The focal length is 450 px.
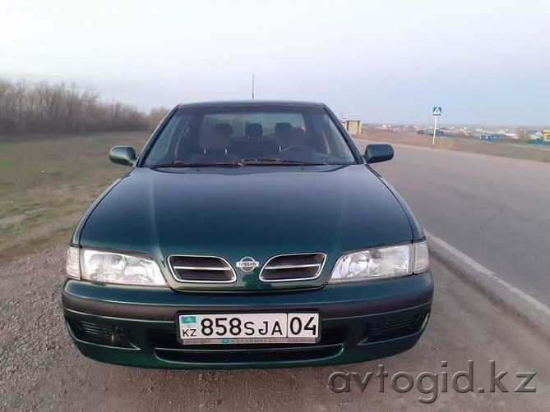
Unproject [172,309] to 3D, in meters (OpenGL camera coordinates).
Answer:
(-0.45, -0.45, -1.96)

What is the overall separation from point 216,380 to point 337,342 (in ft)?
2.44

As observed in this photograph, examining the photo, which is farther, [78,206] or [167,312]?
[78,206]

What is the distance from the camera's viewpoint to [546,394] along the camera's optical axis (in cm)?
233

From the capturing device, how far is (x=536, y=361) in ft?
8.66

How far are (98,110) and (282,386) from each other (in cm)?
6040

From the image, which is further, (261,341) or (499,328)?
(499,328)

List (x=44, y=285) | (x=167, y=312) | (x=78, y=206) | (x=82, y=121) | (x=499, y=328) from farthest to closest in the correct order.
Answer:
1. (x=82, y=121)
2. (x=78, y=206)
3. (x=44, y=285)
4. (x=499, y=328)
5. (x=167, y=312)

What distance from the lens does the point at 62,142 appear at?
35.5 metres

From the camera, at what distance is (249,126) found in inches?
146

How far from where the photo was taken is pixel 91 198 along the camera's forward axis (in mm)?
8832

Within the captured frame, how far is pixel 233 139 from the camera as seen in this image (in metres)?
3.50

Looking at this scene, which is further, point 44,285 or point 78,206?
point 78,206

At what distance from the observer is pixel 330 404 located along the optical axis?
88.0 inches

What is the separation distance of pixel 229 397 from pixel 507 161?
16658 millimetres

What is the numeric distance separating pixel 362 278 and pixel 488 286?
2.07m

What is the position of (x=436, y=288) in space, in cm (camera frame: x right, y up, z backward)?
(133, -68, -371)

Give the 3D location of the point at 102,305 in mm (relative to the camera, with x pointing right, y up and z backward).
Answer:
(-773, -447, -2022)

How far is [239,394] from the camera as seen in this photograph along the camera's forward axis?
2.30 metres

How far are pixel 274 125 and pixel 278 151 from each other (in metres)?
0.40

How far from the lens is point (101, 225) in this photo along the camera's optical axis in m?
2.23

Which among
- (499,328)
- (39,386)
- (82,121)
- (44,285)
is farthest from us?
(82,121)

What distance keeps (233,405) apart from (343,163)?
1.83 metres
